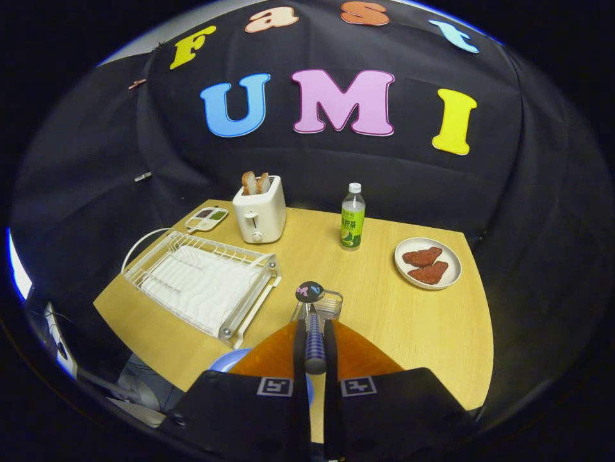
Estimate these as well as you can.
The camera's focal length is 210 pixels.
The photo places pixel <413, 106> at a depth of 51.7 cm.
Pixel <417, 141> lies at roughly 59.3 cm from the camera.
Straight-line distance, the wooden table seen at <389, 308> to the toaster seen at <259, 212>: 42.6 cm.
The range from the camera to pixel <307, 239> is 64.1 cm.
